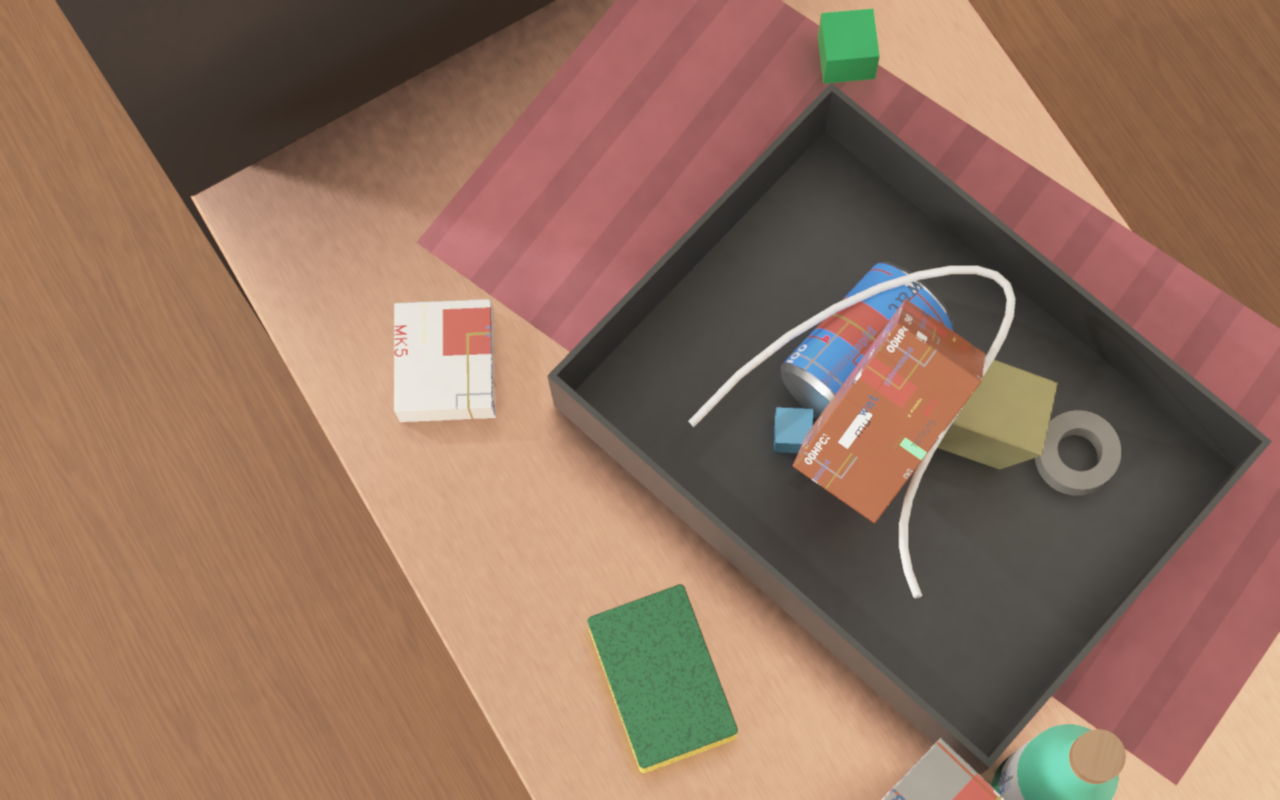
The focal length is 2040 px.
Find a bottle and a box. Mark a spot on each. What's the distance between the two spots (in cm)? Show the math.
Bottle: pixel (1063, 766), depth ≈ 121.6 cm
Box: pixel (444, 360), depth ≈ 147.1 cm
Difference across the image ≈ 46.6 cm
Depth difference = 147.1 − 121.6 = 25.5 cm
Straight-line distance = √(difference across the image² + depth difference²) = √(46.6² + 25.5²) = 53.1 cm
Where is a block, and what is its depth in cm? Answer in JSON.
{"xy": [791, 428], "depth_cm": 145.0}
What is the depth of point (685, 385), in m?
1.488
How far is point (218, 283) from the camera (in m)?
2.216
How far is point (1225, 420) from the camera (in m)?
1.411
